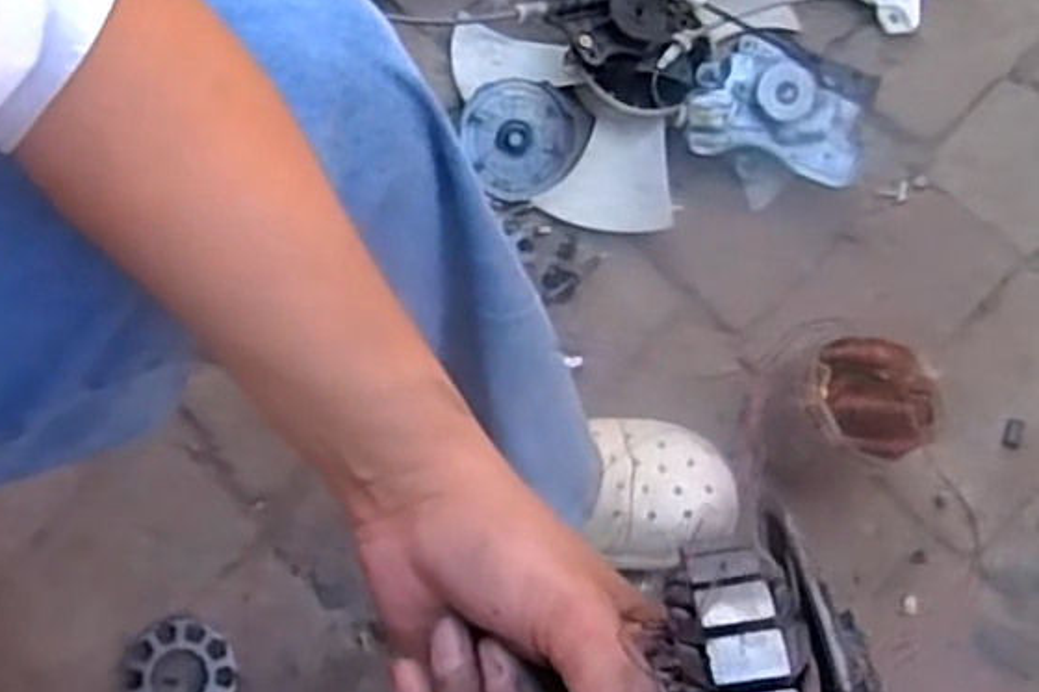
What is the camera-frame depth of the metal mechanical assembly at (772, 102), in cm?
87.7
